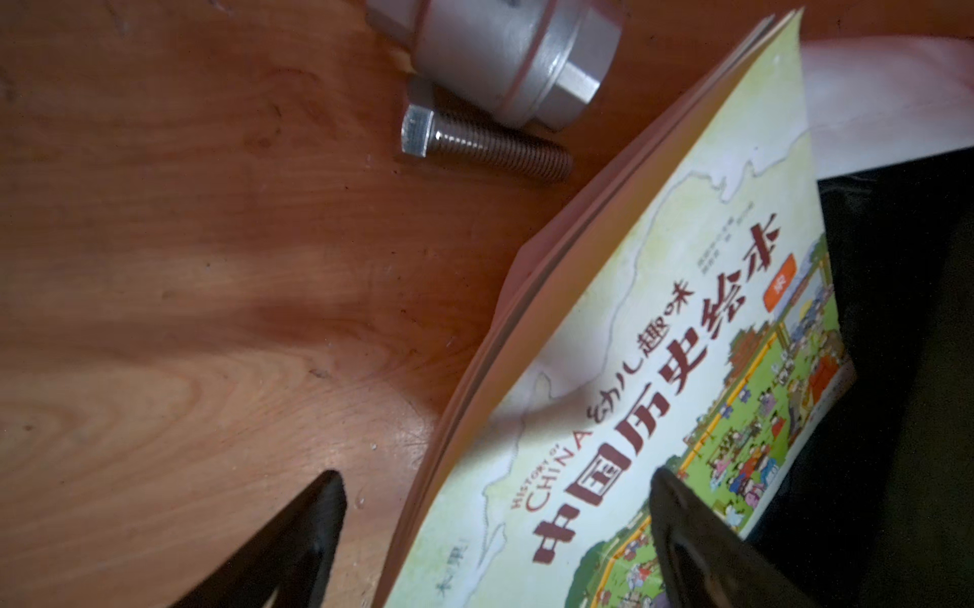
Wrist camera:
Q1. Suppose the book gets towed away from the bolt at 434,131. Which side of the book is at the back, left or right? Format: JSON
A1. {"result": "left"}

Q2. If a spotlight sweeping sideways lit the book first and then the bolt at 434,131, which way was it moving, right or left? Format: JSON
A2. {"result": "left"}

